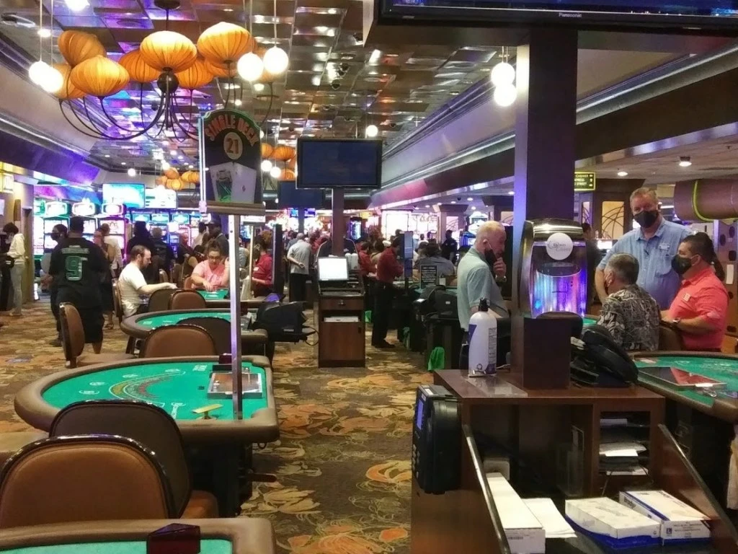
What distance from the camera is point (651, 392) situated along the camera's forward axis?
245cm

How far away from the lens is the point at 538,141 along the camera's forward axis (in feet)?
8.71

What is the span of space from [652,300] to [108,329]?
929cm

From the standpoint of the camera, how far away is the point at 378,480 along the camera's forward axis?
178 inches

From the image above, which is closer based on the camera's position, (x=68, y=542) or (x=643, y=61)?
(x=68, y=542)

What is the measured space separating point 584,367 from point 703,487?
0.73 metres

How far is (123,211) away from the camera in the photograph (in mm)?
19156

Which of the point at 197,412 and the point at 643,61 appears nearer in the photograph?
the point at 197,412

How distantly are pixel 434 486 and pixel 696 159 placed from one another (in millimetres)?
9692

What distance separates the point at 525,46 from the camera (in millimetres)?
2688

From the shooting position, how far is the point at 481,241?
5082 millimetres

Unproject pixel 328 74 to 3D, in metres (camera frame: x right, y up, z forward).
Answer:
(-0.58, 2.88, 10.37)

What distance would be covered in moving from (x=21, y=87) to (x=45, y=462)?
9958 mm

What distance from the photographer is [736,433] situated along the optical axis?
2.28 metres

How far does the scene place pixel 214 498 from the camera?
2.89 m

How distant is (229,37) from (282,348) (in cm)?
503

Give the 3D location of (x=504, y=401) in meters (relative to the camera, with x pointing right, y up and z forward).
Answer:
(0.44, -0.41, 2.39)

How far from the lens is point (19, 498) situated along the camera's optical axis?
187cm

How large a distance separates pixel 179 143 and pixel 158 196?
15.9 ft

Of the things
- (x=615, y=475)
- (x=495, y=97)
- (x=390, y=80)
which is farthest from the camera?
(x=390, y=80)

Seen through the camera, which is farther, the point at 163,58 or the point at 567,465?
the point at 163,58

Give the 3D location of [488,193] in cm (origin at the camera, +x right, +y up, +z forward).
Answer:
(292, 203, 1775)

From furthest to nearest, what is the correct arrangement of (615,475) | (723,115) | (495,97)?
(495,97), (723,115), (615,475)
